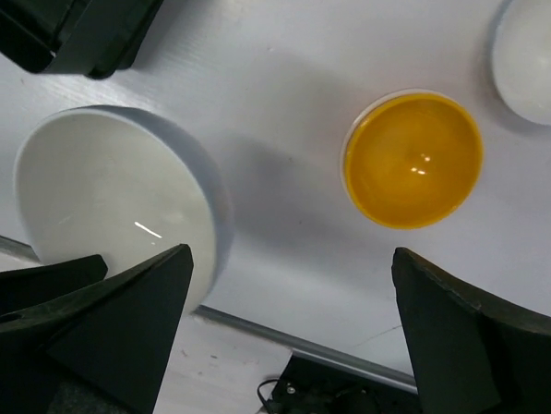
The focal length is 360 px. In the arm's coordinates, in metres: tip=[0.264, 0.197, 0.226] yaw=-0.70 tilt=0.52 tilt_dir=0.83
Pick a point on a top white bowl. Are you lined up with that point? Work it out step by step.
Top white bowl: pixel (113, 183)
Going straight down, the gripper lands at: (294, 151)
Gap right in the picture: about -0.106 m
Gap up in the picture: about 0.010 m (measured parallel to the ground, though from here the point appears below the landing spot)
Picture right, in the arm's axes = (cos(yaw), sin(yaw)) = (cos(-0.70), sin(-0.70)) = (0.765, -0.644)
Picture up, in the arm's axes = (-sin(yaw), cos(yaw)) = (0.644, 0.765)
Move = gap right * picture right + gap up * picture up = -0.106 * (0.765, -0.644) + 0.010 * (0.644, 0.765) = (-0.075, 0.076) m
Goal = tip + move = (0.264, 0.197) + (-0.075, 0.076) = (0.189, 0.273) m
Distance to move = sqrt((-0.075)^2 + 0.076^2) = 0.107 m
Lined up (within 0.02 m)? 0.107 >= 0.02, so no
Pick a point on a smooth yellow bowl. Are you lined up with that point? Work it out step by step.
Smooth yellow bowl: pixel (413, 155)
Going straight down, the gripper lands at: (294, 151)
Gap right in the picture: about 0.107 m
Gap up in the picture: about 0.002 m
Picture right, in the arm's axes = (cos(yaw), sin(yaw)) = (cos(-0.70), sin(-0.70)) = (0.765, -0.644)
Picture up, in the arm's axes = (-sin(yaw), cos(yaw)) = (0.644, 0.765)
Move = gap right * picture right + gap up * picture up = 0.107 * (0.765, -0.644) + 0.002 * (0.644, 0.765) = (0.083, -0.067) m
Goal = tip + move = (0.264, 0.197) + (0.083, -0.067) = (0.347, 0.130) m
Distance to move = sqrt(0.083^2 + (-0.067)^2) = 0.107 m
Lined up (within 0.02 m)? 0.107 >= 0.02, so no
